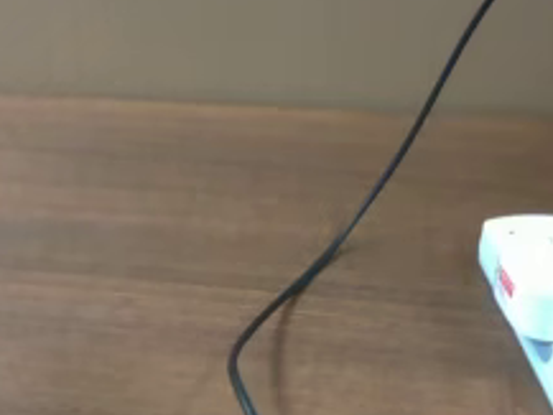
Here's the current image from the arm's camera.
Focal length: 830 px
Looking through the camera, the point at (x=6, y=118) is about 0.624 meters away.
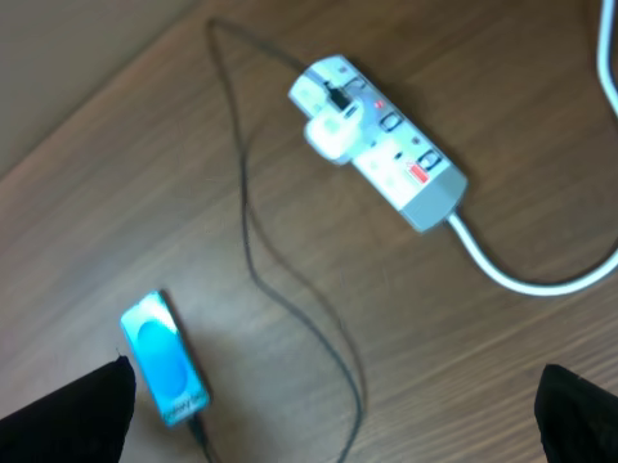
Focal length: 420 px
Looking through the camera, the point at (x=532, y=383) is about 0.358 meters away.
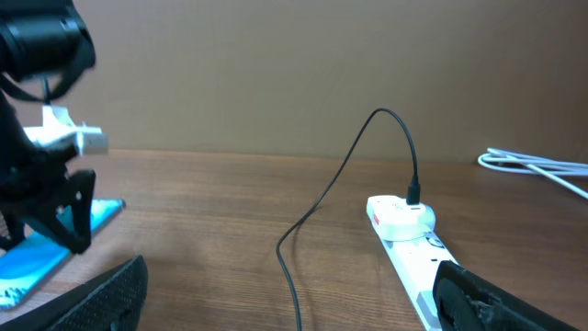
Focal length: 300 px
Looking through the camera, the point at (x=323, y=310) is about 0.297 meters away.
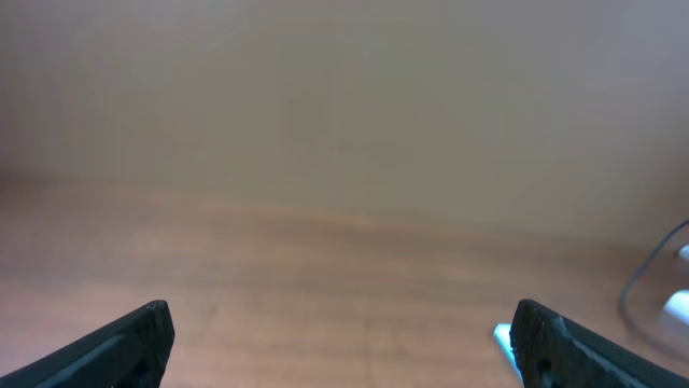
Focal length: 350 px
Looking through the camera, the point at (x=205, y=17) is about 0.525 meters away.
